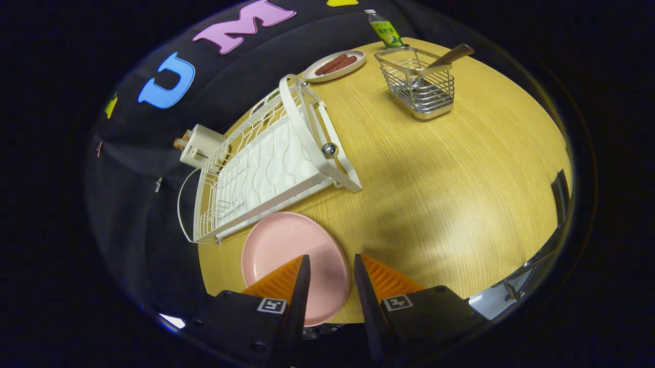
**Question:** Which is nearer to the camera, would you say: point (343,218) or the dish rack seen at (266,164)? Format: JSON
**Answer:** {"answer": "point (343,218)"}

**Question:** Can you see whether the pink plate seen at (278,245) or point (261,285) is farther from the camera? Format: JSON
**Answer:** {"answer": "pink plate seen at (278,245)"}

**Question:** Need the farther of point (255,258) and point (261,205) from the camera. Format: JSON
**Answer:** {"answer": "point (255,258)"}

**Question:** Based on this photo, what's the distance between the dish rack seen at (266,164) and the pink plate seen at (278,245) (mm)? Format: JSON
**Answer:** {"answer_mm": 190}

**Question:** Of point (419,250) and point (323,137), which lies nearer to the camera? Format: JSON
**Answer:** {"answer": "point (419,250)"}

**Question:** Give the depth of point (220,243) relative to the camera. I need it in mm. Format: JSON
**Answer:** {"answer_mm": 347}

